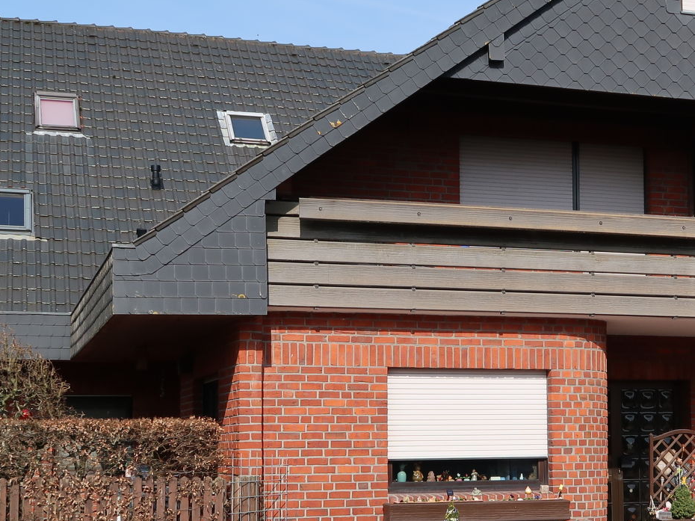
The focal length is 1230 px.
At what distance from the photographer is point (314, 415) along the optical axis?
1368 cm

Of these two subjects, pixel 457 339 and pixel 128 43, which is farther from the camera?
pixel 128 43

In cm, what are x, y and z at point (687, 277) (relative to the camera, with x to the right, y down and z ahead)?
(414, 20, 1474)

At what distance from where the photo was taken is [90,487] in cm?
1223

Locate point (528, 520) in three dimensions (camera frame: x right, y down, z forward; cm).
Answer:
(208, 300, 1397)

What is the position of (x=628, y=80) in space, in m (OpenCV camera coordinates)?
(3.43, -2.21, 14.99)

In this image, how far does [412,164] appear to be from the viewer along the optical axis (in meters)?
16.0

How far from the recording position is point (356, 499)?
1365 centimetres

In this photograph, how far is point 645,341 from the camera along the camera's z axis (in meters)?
17.2

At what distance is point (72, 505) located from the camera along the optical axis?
12.2 m

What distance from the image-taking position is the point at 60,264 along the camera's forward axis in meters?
17.8

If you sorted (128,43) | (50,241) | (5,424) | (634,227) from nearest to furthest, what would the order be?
(5,424) → (634,227) → (50,241) → (128,43)

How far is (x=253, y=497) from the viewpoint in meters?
12.8

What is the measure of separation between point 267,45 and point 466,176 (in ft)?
29.4

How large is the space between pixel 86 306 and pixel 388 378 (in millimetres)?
3805

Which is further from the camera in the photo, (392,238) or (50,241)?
(50,241)

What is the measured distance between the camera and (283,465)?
13.5 metres

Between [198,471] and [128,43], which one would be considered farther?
[128,43]

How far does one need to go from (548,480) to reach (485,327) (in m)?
1.96

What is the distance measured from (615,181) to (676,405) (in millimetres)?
3441

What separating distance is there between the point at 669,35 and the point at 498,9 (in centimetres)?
236

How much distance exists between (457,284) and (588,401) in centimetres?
222

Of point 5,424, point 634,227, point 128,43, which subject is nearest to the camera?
point 5,424
